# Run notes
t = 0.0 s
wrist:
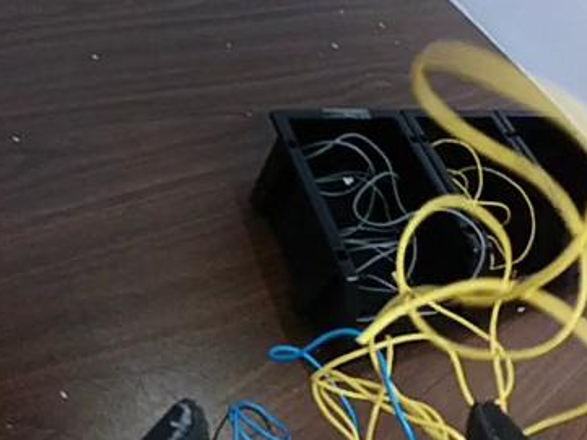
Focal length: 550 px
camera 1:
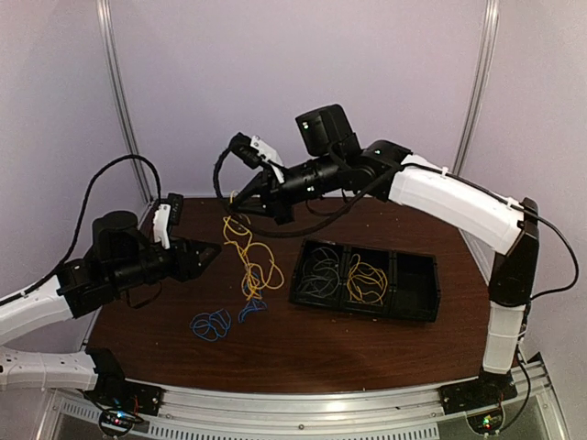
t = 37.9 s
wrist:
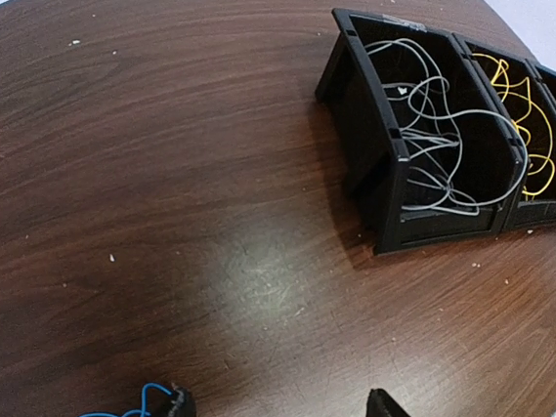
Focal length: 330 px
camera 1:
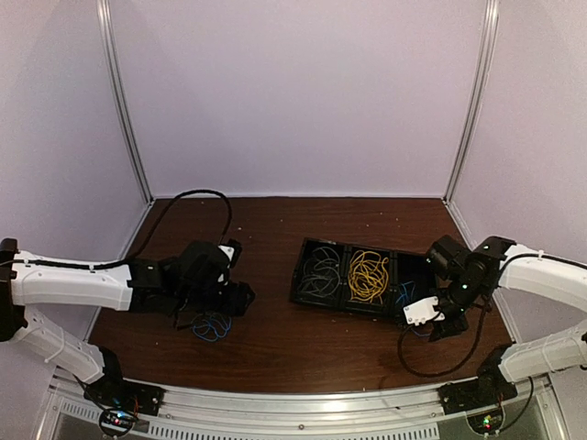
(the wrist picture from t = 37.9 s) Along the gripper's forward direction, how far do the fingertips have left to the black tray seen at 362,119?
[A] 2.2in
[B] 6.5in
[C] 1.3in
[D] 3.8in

B

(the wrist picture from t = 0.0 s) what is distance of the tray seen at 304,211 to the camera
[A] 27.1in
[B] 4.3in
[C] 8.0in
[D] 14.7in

D

